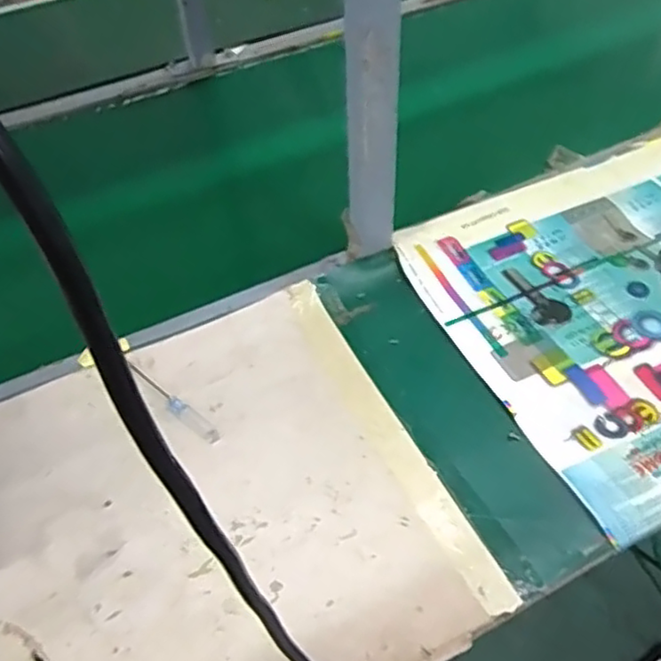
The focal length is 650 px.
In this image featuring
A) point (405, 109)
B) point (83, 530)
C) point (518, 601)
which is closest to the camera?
point (518, 601)

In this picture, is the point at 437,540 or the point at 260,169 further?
the point at 260,169

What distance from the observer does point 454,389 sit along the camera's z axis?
0.533m

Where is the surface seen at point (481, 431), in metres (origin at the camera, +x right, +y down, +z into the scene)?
(0.116, 0.078, 0.504)

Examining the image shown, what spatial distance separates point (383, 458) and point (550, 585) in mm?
143

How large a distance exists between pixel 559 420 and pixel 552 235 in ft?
0.714

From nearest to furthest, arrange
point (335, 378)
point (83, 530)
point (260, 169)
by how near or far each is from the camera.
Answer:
1. point (83, 530)
2. point (335, 378)
3. point (260, 169)

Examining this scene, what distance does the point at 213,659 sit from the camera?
0.407 m

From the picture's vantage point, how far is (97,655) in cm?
41.6

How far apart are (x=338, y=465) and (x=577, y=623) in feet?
2.654

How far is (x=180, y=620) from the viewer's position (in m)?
0.428

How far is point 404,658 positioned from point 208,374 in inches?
10.62

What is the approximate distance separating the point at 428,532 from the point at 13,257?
528mm

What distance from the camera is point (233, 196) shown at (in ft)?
3.052

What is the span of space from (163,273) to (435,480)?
0.562m

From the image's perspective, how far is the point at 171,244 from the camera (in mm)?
900

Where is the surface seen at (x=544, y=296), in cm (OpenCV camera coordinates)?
(19.3, -3.1, 59.1)

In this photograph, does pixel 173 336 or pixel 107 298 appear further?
pixel 107 298

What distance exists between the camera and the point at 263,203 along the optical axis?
966mm

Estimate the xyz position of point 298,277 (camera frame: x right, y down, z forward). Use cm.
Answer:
(-3.1, -5.0, 62.0)

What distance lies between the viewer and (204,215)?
0.913m

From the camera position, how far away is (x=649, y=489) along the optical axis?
0.458 meters

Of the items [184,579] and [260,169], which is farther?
[260,169]
